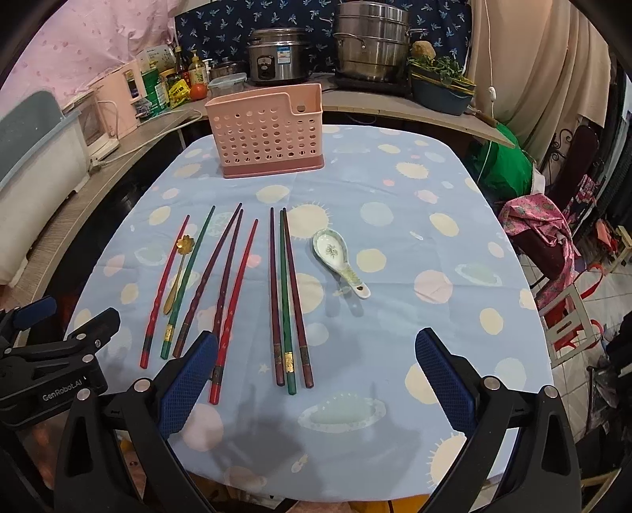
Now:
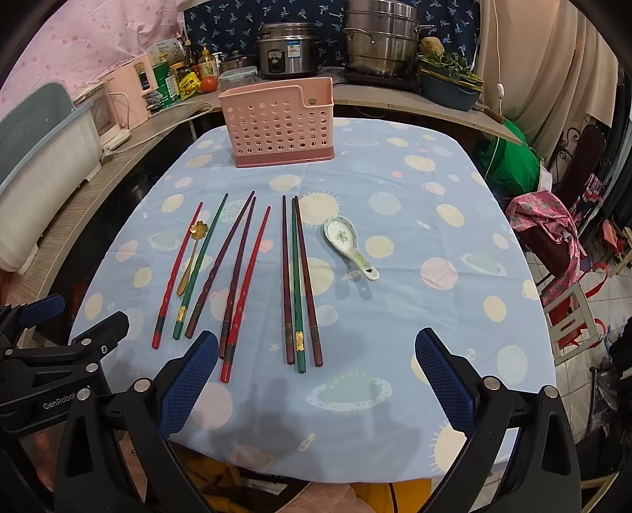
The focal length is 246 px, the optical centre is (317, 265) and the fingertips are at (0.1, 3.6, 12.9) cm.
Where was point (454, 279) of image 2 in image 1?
[449, 292]
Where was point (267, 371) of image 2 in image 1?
[257, 393]
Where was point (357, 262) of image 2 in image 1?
[348, 279]
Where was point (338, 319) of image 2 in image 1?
[329, 338]
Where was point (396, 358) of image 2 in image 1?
[391, 377]
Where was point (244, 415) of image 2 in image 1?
[235, 437]
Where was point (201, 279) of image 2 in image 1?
[188, 297]
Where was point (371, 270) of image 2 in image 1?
[362, 288]
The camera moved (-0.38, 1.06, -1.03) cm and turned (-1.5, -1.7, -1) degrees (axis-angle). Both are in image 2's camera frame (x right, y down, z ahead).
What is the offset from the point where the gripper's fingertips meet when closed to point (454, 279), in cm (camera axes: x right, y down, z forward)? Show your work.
Match in image 1: (449, 292)
Lens distortion: too large to triangulate
Estimated depth: about 25.7 cm
Right of the camera: about 16.1 cm
Down from the camera: about 1.7 cm
Offset = (right, down, depth) - fingertips = (16.1, 1.7, 25.7) - (0.1, 3.6, 12.9) = (16.0, -1.9, 12.8) cm
Between the fingers? no
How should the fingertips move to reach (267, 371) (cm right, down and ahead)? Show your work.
Match in image 1: (257, 393)
Lens distortion: too large to triangulate
Estimated depth: about 21.0 cm
Right of the camera: about -4.7 cm
Down from the camera: about 10.0 cm
Offset = (right, down, depth) - fingertips = (-4.7, 10.0, 21.0) - (0.1, 3.6, 12.9) = (-4.8, 6.4, 8.1) cm
Between the fingers? no
